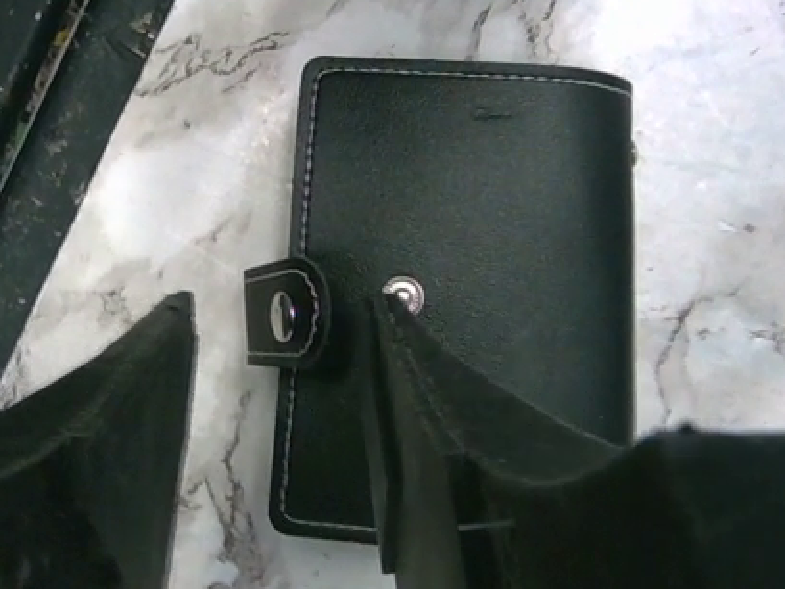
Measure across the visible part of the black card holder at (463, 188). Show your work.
True span ≈ 8.4 cm
Edge pixels: (246, 300), (632, 300)
Span in the image = 632 - 246 = 386 px
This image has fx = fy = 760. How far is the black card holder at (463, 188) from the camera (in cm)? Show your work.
Distance = focal length * true span / span in the image = 760 * 8.4 / 386 = 16.5 cm
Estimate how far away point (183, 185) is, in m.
0.19
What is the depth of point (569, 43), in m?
0.18
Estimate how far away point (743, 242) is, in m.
0.18
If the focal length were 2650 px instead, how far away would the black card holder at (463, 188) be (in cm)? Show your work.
Distance = focal length * true span / span in the image = 2650 * 8.4 / 386 = 57.7 cm
